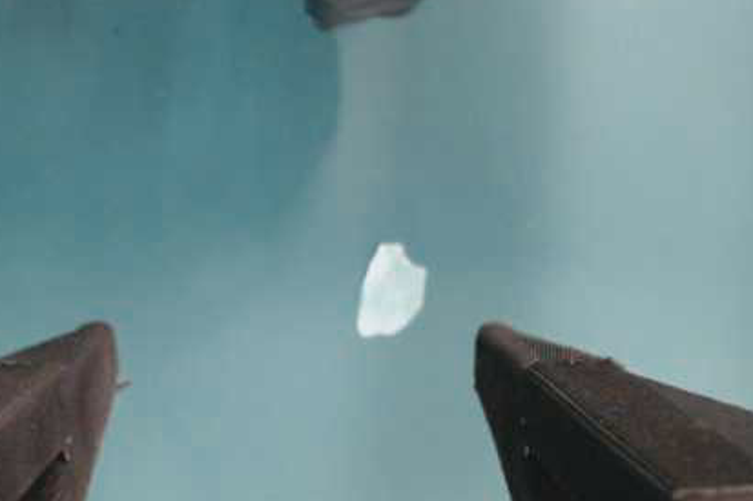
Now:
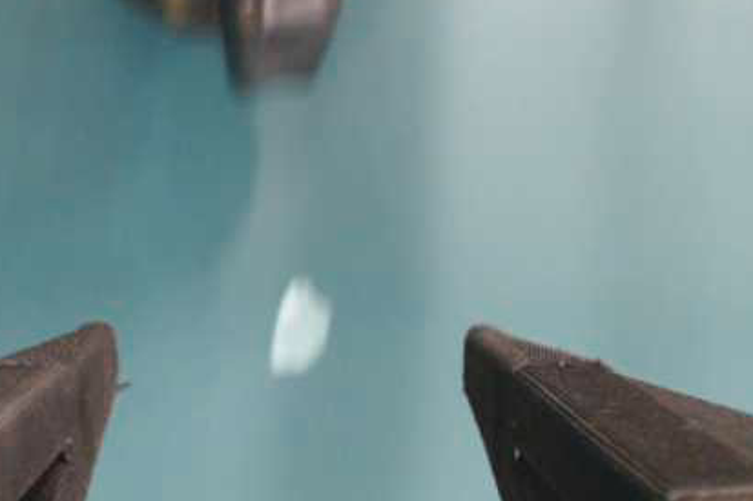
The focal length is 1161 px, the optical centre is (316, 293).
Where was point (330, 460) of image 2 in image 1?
[419, 446]
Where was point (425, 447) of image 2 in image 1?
hidden
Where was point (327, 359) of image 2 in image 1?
[417, 330]
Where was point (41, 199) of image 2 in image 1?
[83, 138]
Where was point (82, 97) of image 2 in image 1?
[130, 12]
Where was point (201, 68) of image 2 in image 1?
out of view
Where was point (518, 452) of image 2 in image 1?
on the gripper
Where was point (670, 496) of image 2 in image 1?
on the gripper
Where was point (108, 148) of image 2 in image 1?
[161, 76]
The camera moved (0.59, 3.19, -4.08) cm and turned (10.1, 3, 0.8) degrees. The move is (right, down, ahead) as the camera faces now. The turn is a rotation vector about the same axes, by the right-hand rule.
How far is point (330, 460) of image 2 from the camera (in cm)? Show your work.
Same point in image 1: (419, 446)
Lens distortion: small
With the camera's turn undone = (419, 446) rotated by (-10.1, -3, -0.8) degrees = (364, 659)
Parallax in y = 659 − 460 = 199 px
Pixels from centre = 659 − 293 = 366 px
Depth = (focal length × move down − pixels from centre × move ahead) ÷ parallax = (1161 × 3.19 − 366 × (-4.08)) ÷ 199 = (3703.59 − (-1493.28)) ÷ 199 = 5196.87 ÷ 199 = 26.1 cm
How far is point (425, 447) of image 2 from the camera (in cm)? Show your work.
Same point in image 1: hidden, so can't triangulate
Estimated depth ≈ 26.3 cm
